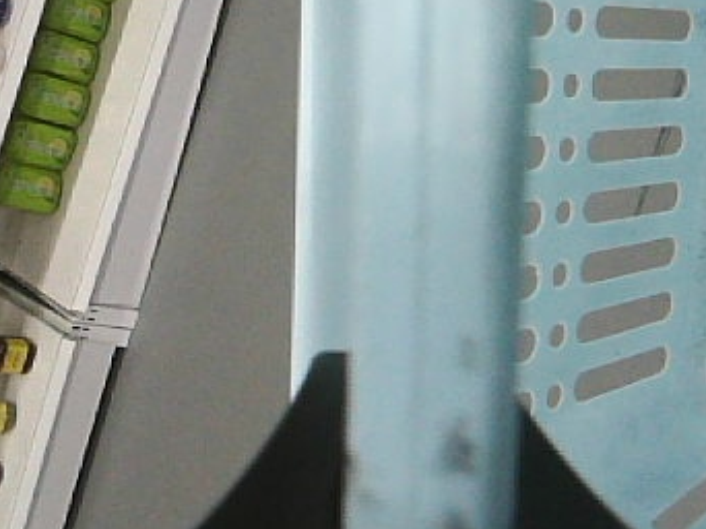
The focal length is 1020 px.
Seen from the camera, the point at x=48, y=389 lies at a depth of 2.21 metres.
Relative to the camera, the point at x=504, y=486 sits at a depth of 0.09 metres.
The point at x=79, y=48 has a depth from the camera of 2.22 metres.
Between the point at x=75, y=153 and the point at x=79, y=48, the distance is 0.23 metres.
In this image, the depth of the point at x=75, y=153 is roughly 2.27 metres.
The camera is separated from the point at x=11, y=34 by 2.02 metres.
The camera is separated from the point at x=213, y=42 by 2.23 metres.
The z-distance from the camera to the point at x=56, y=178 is 2.27 metres.
